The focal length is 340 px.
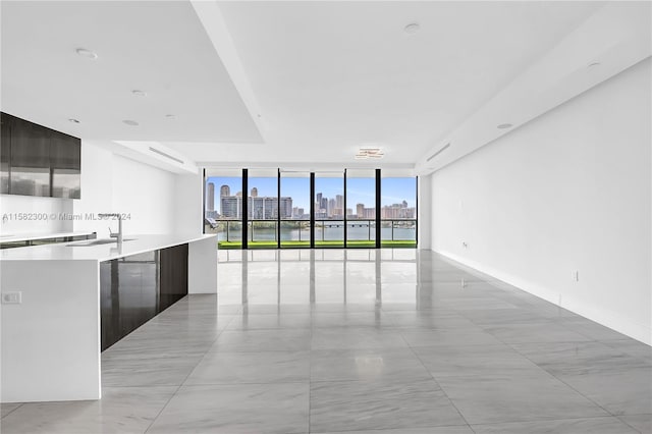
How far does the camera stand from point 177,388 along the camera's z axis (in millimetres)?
2318

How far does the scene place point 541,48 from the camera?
11.4ft

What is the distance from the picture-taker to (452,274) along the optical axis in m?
6.64

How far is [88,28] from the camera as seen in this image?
237cm

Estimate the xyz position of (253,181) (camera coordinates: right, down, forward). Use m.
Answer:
(-2.51, -1.21, 11.86)

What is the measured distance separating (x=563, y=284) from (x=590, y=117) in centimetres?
204

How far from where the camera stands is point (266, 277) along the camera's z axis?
635 centimetres

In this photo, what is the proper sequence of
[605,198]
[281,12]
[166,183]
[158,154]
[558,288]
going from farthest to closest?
[166,183], [158,154], [558,288], [605,198], [281,12]

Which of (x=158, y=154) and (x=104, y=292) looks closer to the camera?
(x=104, y=292)

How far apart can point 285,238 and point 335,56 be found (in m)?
8.70

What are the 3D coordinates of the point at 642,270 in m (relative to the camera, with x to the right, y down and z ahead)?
(2.96, 0.50, 3.21)

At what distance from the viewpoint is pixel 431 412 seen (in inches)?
80.3

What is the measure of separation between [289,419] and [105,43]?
2.92 meters

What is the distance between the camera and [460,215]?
27.6 ft

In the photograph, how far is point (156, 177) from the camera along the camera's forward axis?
9766 millimetres

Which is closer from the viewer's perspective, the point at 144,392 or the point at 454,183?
the point at 144,392

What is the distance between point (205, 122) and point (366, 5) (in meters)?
2.78

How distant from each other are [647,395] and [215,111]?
183 inches

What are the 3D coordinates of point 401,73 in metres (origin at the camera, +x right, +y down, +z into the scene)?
(0.90, -1.69, 4.06)

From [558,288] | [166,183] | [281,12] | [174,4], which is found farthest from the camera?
[166,183]

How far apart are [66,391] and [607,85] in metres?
5.46

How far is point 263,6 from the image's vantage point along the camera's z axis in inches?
109

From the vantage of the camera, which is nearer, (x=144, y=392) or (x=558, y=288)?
(x=144, y=392)
